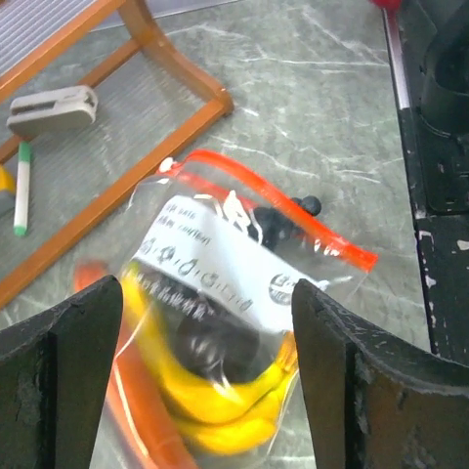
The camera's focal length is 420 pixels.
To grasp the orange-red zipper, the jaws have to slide right.
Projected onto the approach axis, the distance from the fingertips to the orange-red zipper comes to 9.8 cm.
